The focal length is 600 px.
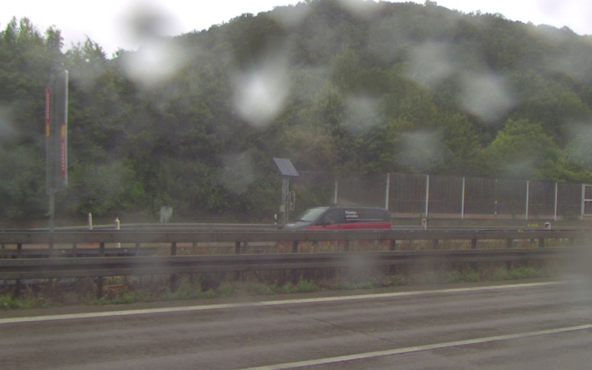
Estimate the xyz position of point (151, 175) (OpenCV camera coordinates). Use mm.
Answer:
(-9066, -554, 37323)

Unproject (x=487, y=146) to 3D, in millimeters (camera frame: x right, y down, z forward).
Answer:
(17229, -3267, 54660)

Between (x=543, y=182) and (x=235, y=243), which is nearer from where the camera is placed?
(x=235, y=243)

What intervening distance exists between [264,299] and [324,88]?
3864cm

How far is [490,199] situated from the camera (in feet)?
171

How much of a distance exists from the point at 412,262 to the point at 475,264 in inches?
71.0

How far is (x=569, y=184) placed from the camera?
57.8 metres

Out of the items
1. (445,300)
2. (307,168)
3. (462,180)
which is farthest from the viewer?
(462,180)

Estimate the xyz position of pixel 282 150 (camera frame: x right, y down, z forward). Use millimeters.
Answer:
(-1088, -2504, 45793)

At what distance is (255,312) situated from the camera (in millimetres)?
11065

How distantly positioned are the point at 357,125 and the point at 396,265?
3210 centimetres

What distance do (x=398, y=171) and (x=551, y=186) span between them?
18.4 m

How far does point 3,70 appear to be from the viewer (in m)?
32.5

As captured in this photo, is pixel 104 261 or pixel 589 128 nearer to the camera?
pixel 104 261

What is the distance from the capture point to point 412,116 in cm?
4969

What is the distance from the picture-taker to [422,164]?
159 ft

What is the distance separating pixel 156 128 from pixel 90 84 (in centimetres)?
478

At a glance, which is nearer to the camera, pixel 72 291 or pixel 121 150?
pixel 72 291

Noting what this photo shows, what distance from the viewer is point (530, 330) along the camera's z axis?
309 inches

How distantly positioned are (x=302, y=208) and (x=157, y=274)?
3126 centimetres

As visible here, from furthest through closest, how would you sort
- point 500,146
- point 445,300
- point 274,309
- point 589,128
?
point 589,128 → point 500,146 → point 274,309 → point 445,300

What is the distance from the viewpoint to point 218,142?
1565 inches

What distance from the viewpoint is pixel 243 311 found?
11.1m
